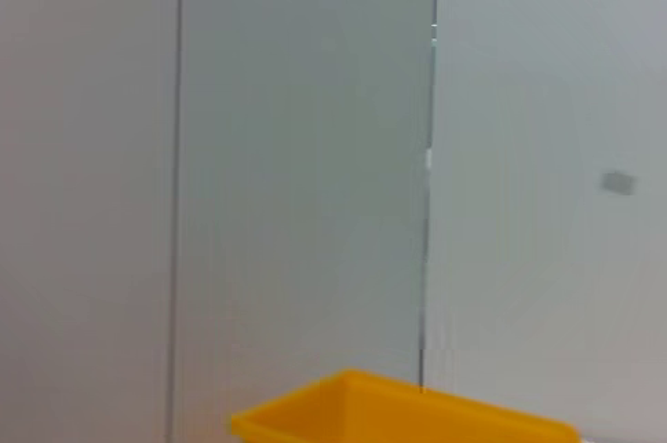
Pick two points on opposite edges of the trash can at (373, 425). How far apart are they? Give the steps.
Physical size ≈ 22.4 cm
Edge pixels: (230, 425), (569, 425)
Apparent size = 569 - 230 = 339 px
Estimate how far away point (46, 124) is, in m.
0.494
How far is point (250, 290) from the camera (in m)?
0.664
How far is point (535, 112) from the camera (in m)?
0.868
